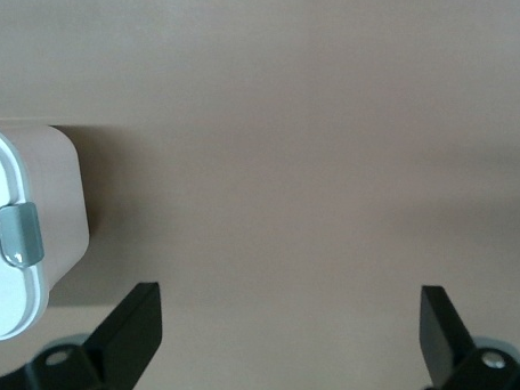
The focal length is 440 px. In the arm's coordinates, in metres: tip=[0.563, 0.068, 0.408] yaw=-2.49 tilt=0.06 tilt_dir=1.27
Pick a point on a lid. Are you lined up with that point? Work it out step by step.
Lid: pixel (0, 285)
Where the gripper would land: (328, 134)
Offset right in the image ≈ -0.329 m
Offset up in the image ≈ -0.129 m
Image right, in the arm's axes = (cos(yaw), sin(yaw)) = (cos(-2.49), sin(-2.49)) = (-0.795, -0.606)
Image up, in the arm's axes = (-sin(yaw), cos(yaw)) = (0.606, -0.795)
Move = offset right × image right + offset up × image up = -0.329 × (-0.795, -0.606) + (-0.129) × (0.606, -0.795) = (0.183, 0.302) m
New position = tip + move = (0.563, 0.068) + (0.183, 0.302) = (0.746, 0.370) m
Length of the move = √(0.183² + 0.302²) = 0.353 m
Lined up (within 0.02 m)? 0.353 ≥ 0.02, so no
